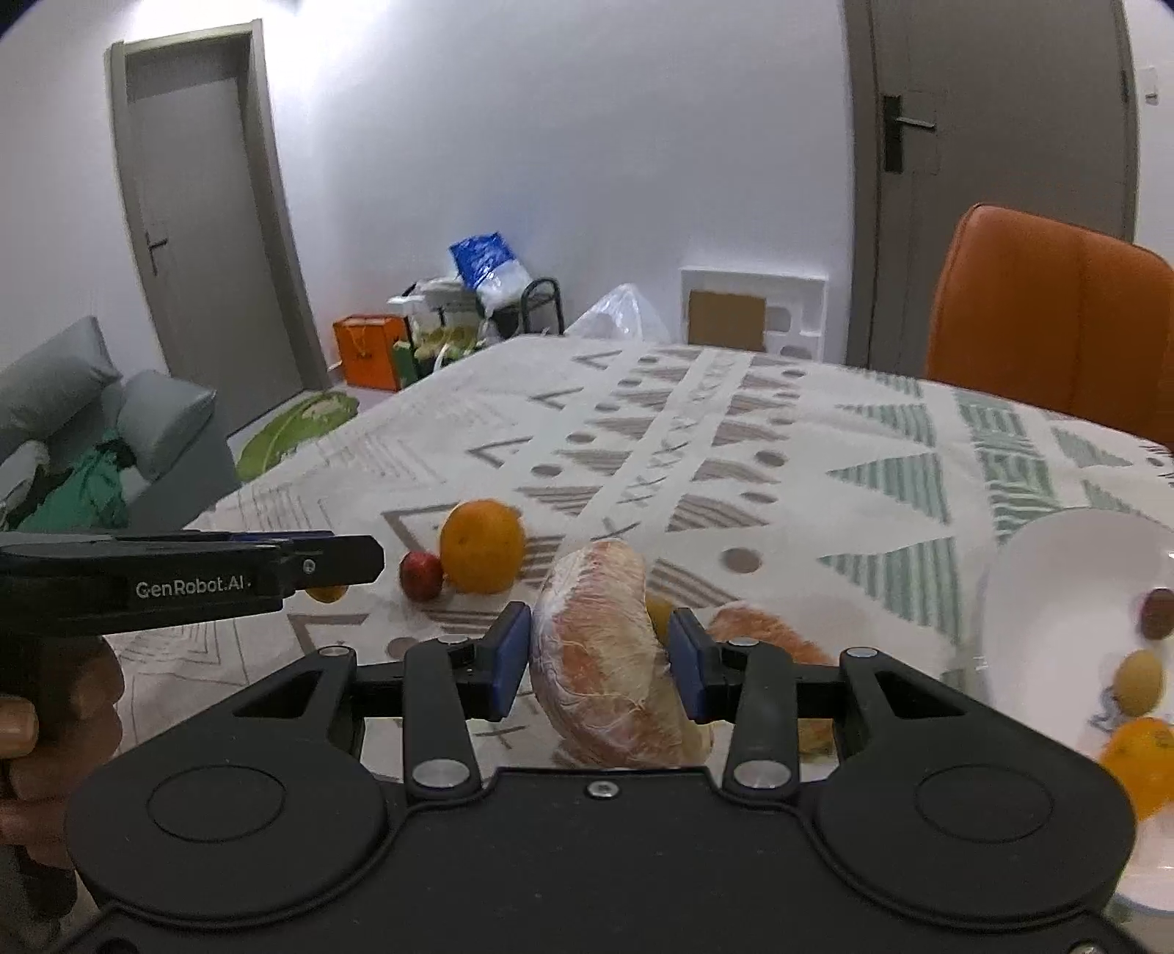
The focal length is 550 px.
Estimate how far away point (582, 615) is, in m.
0.124
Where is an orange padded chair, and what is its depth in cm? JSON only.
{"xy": [1057, 323], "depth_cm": 48.4}
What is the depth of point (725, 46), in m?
1.175
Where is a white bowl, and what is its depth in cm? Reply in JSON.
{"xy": [1043, 580], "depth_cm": 18.2}
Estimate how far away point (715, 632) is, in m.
0.207
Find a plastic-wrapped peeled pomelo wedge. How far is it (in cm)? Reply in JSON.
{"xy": [606, 665], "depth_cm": 11.2}
